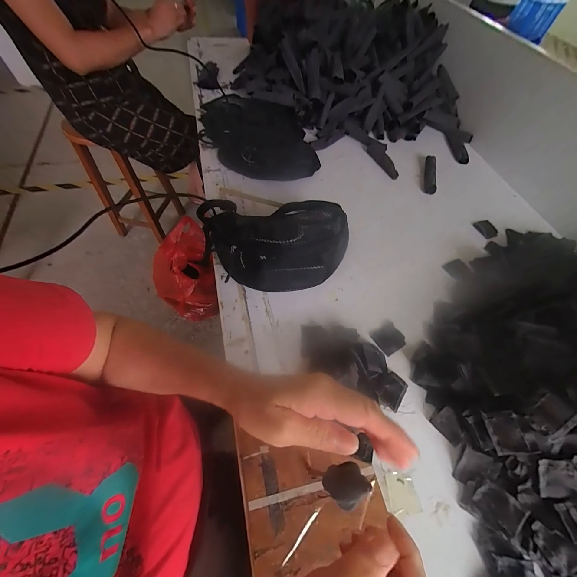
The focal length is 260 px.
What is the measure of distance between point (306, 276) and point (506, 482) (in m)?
0.422

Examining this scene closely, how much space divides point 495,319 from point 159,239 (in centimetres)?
161.0

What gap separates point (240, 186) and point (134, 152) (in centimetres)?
71.9

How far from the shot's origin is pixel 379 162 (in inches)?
30.50

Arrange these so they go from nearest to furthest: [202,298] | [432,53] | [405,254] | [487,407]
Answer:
1. [487,407]
2. [405,254]
3. [432,53]
4. [202,298]

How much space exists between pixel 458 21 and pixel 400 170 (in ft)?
1.907

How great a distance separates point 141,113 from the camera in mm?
979

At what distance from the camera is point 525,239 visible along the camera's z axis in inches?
23.19

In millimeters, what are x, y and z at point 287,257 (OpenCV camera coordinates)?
(-2, -56, 463)

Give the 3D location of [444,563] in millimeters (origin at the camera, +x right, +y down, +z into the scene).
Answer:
(198, 349, 330)

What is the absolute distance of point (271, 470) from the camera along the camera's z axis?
36.0cm

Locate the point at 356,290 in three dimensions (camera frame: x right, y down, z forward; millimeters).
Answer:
(141, 3, 540)

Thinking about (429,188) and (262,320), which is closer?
(262,320)

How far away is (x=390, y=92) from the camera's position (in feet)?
2.697

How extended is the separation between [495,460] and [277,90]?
3.405ft

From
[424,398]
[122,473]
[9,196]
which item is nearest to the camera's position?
[122,473]

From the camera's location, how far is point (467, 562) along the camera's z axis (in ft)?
1.087

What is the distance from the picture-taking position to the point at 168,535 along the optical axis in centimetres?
30.1

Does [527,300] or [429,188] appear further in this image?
[429,188]

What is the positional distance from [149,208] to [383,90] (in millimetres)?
1229

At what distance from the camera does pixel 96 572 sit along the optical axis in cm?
20.2

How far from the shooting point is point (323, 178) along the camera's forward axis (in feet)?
2.373

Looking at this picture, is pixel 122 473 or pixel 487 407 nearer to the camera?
pixel 122 473
